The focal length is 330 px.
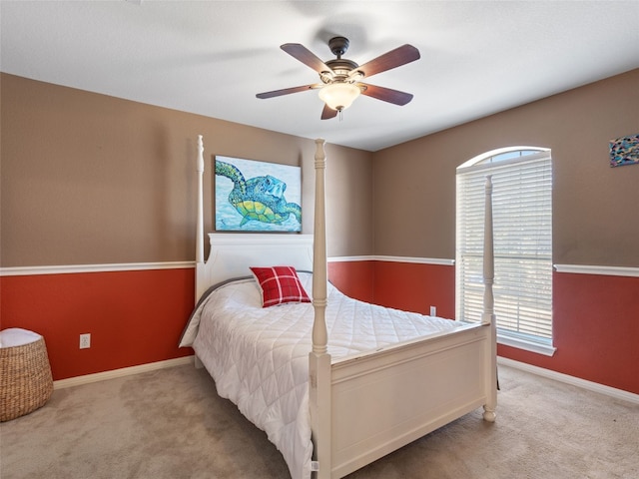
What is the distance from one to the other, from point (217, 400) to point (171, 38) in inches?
97.4

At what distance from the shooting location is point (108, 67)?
7.90ft

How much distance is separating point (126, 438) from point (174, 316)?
1300mm

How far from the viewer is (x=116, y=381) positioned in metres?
2.80

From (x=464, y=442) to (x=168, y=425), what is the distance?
1823mm

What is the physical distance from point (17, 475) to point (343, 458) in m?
1.66

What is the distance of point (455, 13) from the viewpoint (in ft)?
5.99

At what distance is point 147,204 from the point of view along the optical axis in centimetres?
306

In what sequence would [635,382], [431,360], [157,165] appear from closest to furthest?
[431,360] < [635,382] < [157,165]

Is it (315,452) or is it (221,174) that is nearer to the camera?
(315,452)

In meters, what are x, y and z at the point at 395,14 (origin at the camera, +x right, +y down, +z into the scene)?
(0.42, -1.24, 1.83)

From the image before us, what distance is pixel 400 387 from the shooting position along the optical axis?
176 cm

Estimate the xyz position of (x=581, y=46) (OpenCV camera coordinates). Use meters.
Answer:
(1.67, -1.23, 2.12)

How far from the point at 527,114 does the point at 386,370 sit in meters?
2.73

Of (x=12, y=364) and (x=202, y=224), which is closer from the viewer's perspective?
(x=12, y=364)

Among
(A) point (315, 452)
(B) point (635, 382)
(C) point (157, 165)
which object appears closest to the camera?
(A) point (315, 452)

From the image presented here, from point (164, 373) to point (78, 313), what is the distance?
0.87 meters

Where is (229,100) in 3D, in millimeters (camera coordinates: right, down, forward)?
(-806, -1242, 2971)

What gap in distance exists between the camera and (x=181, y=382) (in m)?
2.78

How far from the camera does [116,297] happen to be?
292 cm

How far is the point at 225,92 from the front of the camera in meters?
2.81

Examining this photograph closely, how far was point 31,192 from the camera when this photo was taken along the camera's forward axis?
8.46ft

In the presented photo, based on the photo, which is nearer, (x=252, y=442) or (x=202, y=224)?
(x=252, y=442)
